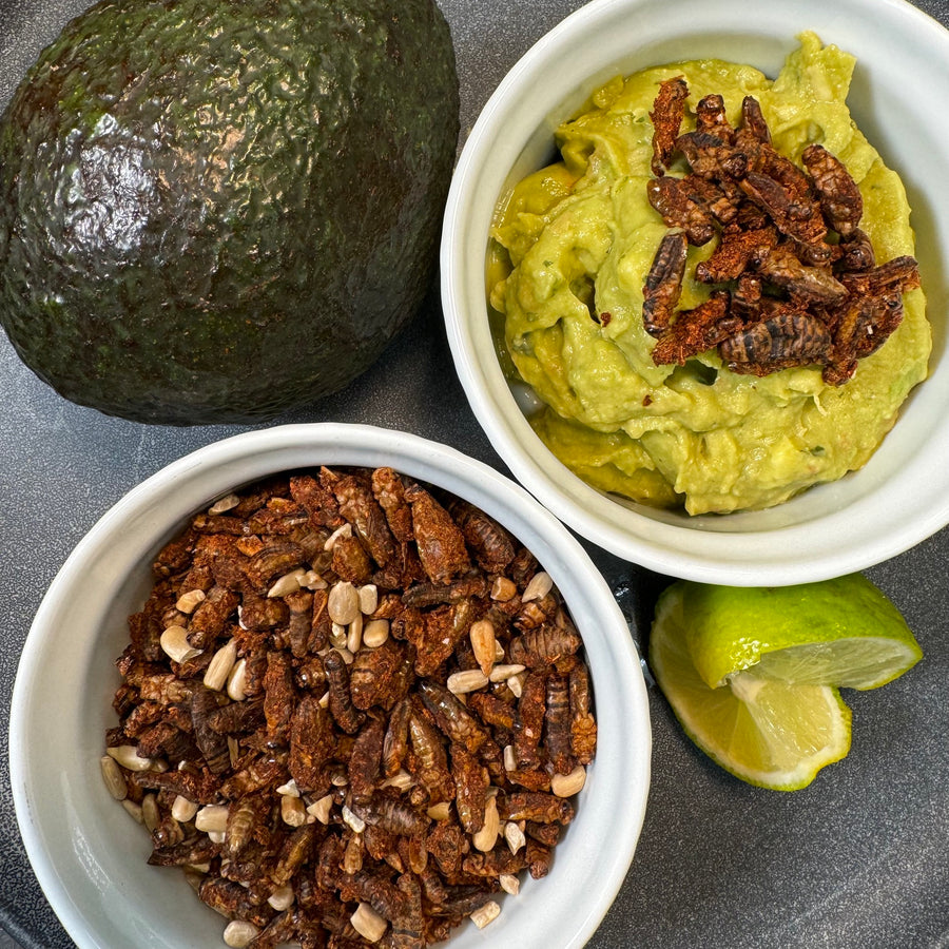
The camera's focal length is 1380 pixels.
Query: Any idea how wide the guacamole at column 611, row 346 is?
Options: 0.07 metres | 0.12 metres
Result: 0.07 metres
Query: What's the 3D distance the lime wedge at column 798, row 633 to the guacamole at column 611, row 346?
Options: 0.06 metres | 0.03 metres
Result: 0.06 metres
